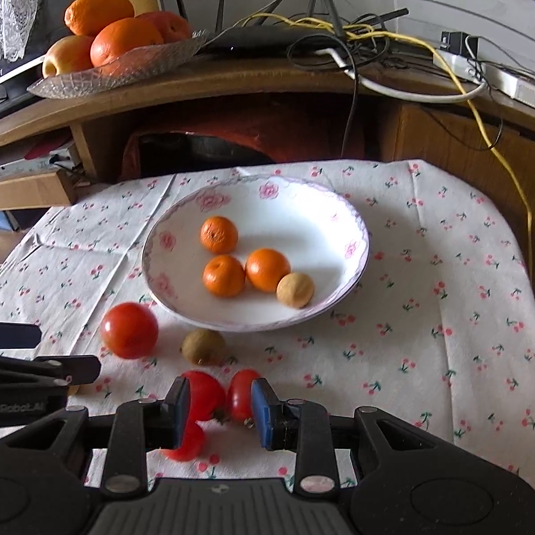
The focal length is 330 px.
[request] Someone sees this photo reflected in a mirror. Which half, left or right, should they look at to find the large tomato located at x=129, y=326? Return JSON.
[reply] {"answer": "right"}
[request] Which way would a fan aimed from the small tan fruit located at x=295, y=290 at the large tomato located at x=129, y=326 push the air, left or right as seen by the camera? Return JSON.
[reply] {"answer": "left"}
